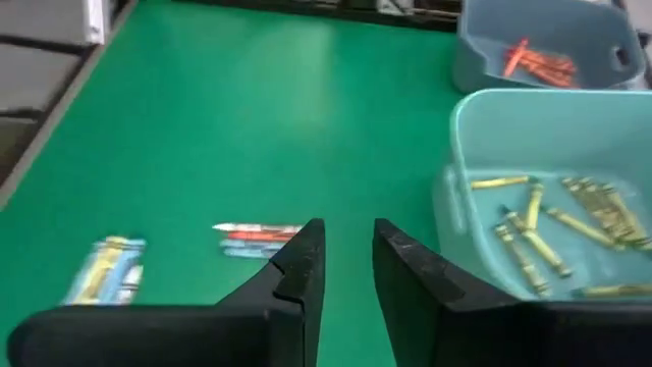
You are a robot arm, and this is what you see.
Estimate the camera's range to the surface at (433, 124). 42.5 cm
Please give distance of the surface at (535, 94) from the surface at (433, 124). 14.0 cm
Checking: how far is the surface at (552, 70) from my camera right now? 46.3 cm
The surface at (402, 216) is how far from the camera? 36.3 cm
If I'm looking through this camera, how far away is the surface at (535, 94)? 29.4 cm
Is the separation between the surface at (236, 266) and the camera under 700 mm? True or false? True
